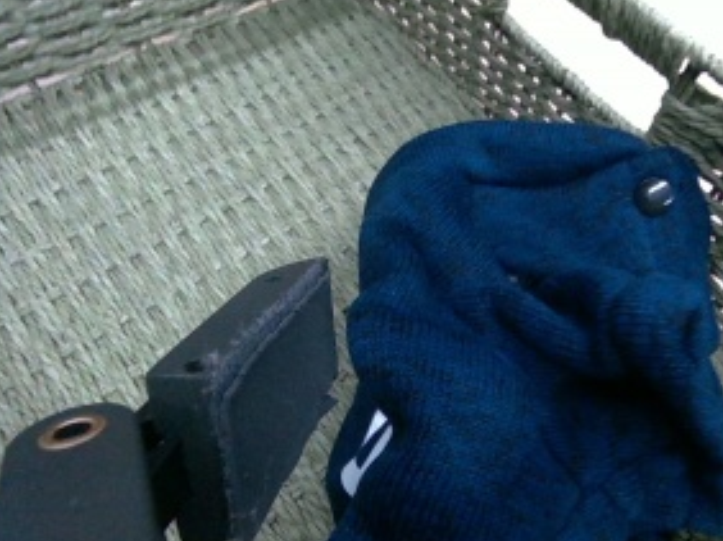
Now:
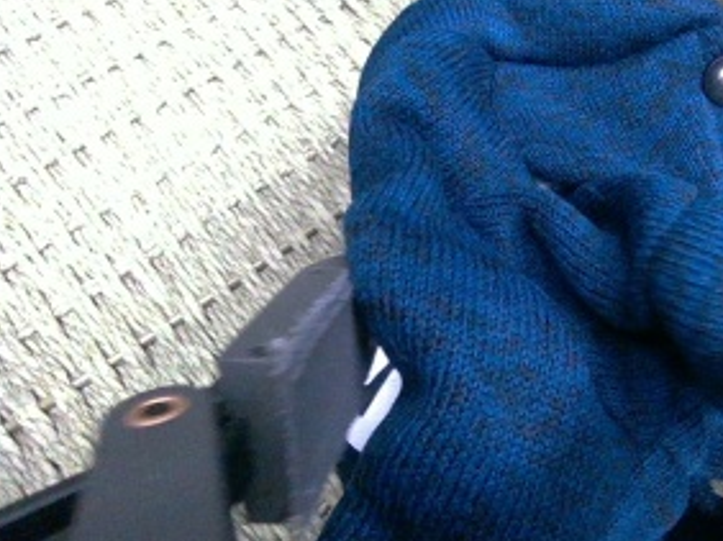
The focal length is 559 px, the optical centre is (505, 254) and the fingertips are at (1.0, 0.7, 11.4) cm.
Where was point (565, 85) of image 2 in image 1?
[528, 202]
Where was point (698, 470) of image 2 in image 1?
[639, 515]
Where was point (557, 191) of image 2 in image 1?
[525, 283]
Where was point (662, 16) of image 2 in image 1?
[599, 150]
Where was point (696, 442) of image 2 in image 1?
[634, 487]
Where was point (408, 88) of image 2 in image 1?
[404, 207]
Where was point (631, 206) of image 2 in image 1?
[585, 293]
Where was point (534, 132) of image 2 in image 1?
[504, 237]
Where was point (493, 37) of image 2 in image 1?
[470, 166]
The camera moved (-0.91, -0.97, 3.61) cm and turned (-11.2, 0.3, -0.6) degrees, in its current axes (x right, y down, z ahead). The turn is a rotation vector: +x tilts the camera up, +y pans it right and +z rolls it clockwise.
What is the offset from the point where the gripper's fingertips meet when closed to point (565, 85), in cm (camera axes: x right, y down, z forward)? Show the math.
Same point in image 1: (528, 202)
Lens distortion: small
Without the rotation = (528, 202) rotated by (11.2, -0.3, 0.6) degrees = (527, 89)
Shift in x = 527 − 565 = -38 px
Pixels from centre = 527 − 505 = 22 px
Depth = (focal length × move right − pixels from centre × move ahead) / shift = (559 × (-0.91) − 22 × 3.61) / (-38) = (-508.69 − 79.42) / (-38) = -588.11 / (-38) = 15.5 cm
Right of the camera = (x − centre x) × depth / focal length = (565 − 505) × 15.5 / 559 = 1.7 cm
Down from the camera = (y − centre y) × depth / focal length = (85 − 254) × 15.5 / 559 = -4.7 cm
From the fingertips = (right, down, depth) − fingertips = (1.7, -4.7, 15.5) − (1.0, 0.7, 11.4) = (0.7, -5.4, 4.1) cm
Between the fingers? no
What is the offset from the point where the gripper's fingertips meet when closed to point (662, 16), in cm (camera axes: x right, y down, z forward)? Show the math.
Same point in image 1: (599, 150)
Lens distortion: small
Without the rotation = (599, 150) rotated by (11.2, -0.3, 0.6) degrees = (603, 32)
Shift in x = 603 − 662 = -59 px
Pixels from centre = 603 − 505 = 98 px
Depth = (focal length × move right − pixels from centre × move ahead) / shift = (559 × (-0.91) − 98 × 3.61) / (-59) = (-508.69 − 353.78) / (-59) = -862.47 / (-59) = 14.6 cm
Right of the camera = (x − centre x) × depth / focal length = (662 − 505) × 14.6 / 559 = 4.1 cm
Down from the camera = (y − centre y) × depth / focal length = (16 − 254) × 14.6 / 559 = -6.2 cm
From the fingertips = (right, down, depth) − fingertips = (4.1, -6.2, 14.6) − (1.0, 0.7, 11.4) = (3.1, -6.9, 3.2) cm
Between the fingers? no
